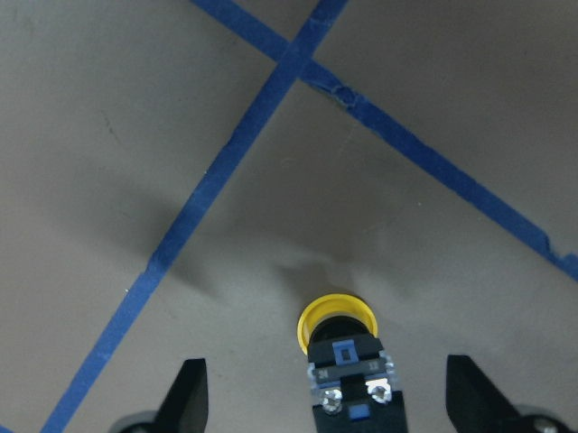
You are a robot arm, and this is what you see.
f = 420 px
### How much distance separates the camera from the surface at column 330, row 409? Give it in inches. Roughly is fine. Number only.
5

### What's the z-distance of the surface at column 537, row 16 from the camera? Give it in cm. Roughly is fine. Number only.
18

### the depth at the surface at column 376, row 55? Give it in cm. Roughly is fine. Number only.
18

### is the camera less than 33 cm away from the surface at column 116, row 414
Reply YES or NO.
YES.

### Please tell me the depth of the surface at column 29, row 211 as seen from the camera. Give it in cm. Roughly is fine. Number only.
19

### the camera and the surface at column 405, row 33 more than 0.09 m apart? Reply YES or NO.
YES.

